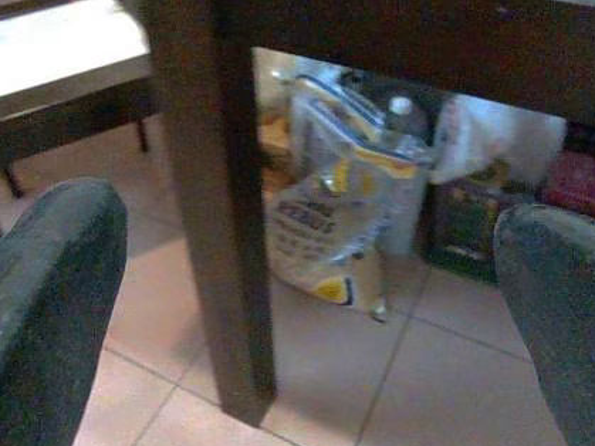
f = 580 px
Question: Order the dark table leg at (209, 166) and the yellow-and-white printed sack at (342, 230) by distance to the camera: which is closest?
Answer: Should be the dark table leg.

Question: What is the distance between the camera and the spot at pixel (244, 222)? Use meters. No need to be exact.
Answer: About 0.57 m.

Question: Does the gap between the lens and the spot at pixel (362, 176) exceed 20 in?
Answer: Yes

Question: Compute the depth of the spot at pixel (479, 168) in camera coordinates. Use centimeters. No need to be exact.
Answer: The spot at pixel (479, 168) sits about 92 cm away.

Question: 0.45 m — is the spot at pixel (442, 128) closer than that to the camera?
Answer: No

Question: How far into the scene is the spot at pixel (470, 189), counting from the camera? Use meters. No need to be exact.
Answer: Looks like 0.94 m.

